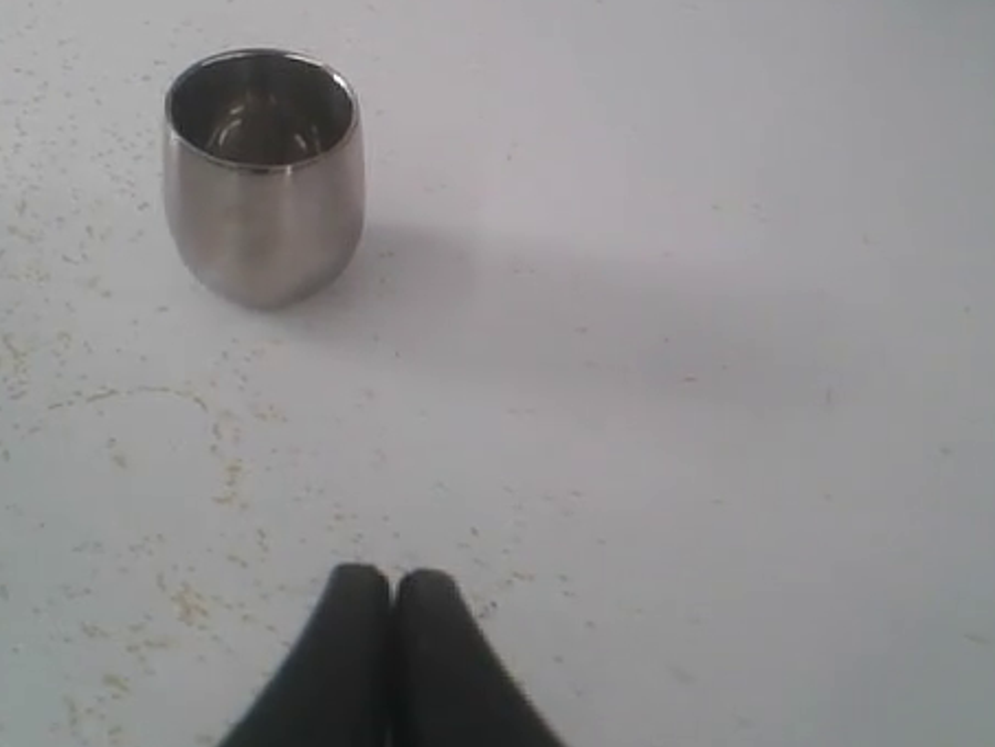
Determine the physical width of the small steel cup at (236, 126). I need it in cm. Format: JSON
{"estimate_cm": 6.9}

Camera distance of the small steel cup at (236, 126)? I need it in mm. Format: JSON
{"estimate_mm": 401}

